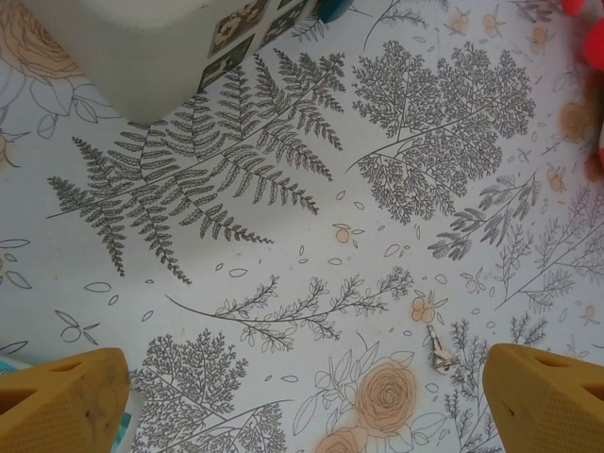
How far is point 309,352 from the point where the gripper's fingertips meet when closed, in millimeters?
100

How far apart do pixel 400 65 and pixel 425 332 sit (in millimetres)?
158

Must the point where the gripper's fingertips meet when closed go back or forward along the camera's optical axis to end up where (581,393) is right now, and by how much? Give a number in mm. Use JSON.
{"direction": "back", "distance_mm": 27}

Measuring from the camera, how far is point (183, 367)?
167mm

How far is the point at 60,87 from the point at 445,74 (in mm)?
210

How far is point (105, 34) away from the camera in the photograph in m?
0.092

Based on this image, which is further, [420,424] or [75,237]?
[420,424]

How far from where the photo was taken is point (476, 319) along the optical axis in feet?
0.753

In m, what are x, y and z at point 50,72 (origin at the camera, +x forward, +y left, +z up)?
(0.154, 0.103, 0.065)

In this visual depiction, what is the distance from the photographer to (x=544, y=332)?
251 mm

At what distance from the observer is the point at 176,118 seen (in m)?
0.171

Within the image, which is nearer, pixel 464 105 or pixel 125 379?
pixel 125 379

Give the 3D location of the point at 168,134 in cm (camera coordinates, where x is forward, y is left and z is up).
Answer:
(17.0, 5.9, 4.2)

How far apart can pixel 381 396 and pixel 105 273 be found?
15.5 centimetres

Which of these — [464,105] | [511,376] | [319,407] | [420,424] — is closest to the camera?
[511,376]

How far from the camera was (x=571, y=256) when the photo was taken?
265 mm

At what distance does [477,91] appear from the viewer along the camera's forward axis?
240mm

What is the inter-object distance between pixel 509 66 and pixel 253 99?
0.609 ft

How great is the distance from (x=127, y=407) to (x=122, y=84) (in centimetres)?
13.1

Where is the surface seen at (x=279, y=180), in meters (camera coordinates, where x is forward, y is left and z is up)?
(0.188, 0.009, 0.023)

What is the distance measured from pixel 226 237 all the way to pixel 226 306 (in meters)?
0.032

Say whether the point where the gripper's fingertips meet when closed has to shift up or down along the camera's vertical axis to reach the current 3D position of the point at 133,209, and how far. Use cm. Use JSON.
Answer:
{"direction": "up", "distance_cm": 4.3}

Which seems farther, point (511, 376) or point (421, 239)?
point (421, 239)

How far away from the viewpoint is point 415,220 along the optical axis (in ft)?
0.711

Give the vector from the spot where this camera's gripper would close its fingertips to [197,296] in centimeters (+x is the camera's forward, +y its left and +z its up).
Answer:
(7.7, 4.8, 0.3)

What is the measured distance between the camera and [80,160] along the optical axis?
0.513ft

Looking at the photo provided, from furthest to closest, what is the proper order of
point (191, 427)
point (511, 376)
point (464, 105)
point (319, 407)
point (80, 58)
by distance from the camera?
1. point (464, 105)
2. point (319, 407)
3. point (191, 427)
4. point (80, 58)
5. point (511, 376)
